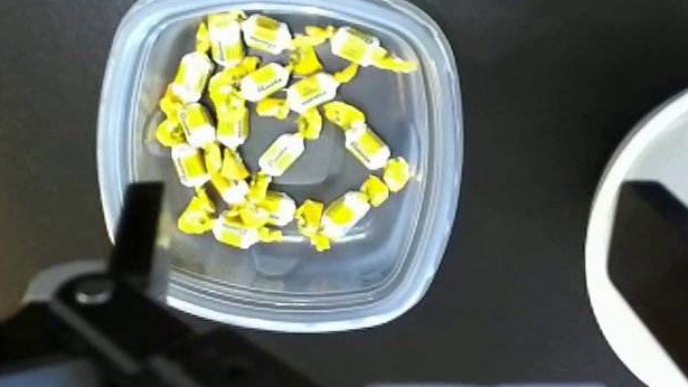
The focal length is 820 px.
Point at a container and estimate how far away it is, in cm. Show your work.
Location: (285, 288)
Opposite edges: (97, 139), (460, 163)
Size in pixels = sqrt((460 - 97)^2 + (163 - 139)^2) = 364 px
True size ≈ 18.5 cm
Distance = focal length * true size / size in pixels = 820 * 18.5 / 364 = 41.7 cm
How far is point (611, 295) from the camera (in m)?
0.370
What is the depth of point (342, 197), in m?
0.442
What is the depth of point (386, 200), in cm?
43.8
